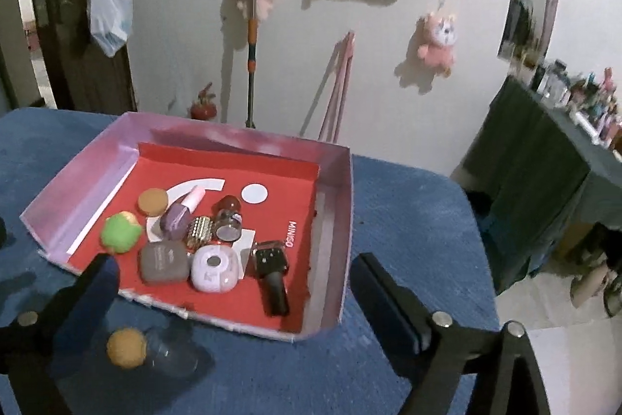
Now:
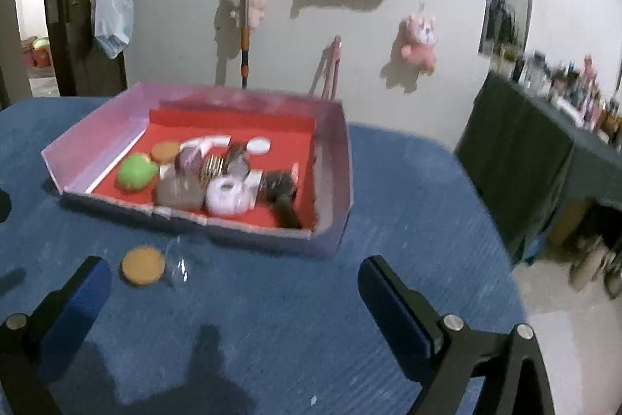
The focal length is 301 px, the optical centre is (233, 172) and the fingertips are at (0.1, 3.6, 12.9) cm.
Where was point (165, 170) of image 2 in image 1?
[152, 223]
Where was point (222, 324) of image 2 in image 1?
[202, 411]
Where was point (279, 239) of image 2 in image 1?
[263, 335]
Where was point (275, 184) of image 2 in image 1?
[265, 260]
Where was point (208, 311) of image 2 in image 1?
[189, 399]
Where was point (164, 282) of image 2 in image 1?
[147, 367]
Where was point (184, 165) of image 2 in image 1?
[170, 228]
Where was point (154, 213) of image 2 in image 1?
[134, 300]
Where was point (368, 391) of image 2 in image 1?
out of view
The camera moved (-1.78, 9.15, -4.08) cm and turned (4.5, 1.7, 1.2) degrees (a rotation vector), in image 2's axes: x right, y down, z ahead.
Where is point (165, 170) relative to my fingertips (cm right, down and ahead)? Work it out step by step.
Same point in image 1: (152, 223)
Lens distortion: small
Corrected for the turn = (152, 223) rotated by (-4.5, -1.7, -1.2) degrees = (142, 250)
Disparity in y = 250 - 170 = 80 px
Pixels from centre = 250 - 172 = 78 px
Depth = (focal length * move down - pixels from centre * move ahead) / disparity = (301 * 9.15 - 78 * (-4.08)) / 80 = (2754.15 - (-318.24)) / 80 = 3072.39 / 80 = 38.4 cm
Right of the camera ≈ -8.9 cm
Down from the camera ≈ -0.2 cm
Offset = (right, down, depth) - fingertips = (-8.9, -0.2, 38.4) - (0.1, 3.6, 12.9) = (-9.0, -3.8, 25.5) cm
Between the fingers? no
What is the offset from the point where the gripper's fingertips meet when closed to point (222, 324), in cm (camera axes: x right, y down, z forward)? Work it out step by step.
Same point in image 1: (202, 411)
Lens distortion: too large to triangulate
Depth ≈ 21.1 cm
Right of the camera ≈ -0.9 cm
Down from the camera ≈ 11.7 cm
Offset = (right, down, depth) - fingertips = (-0.9, 11.7, 21.1) - (0.1, 3.6, 12.9) = (-1.0, 8.1, 8.2) cm
Between the fingers? no
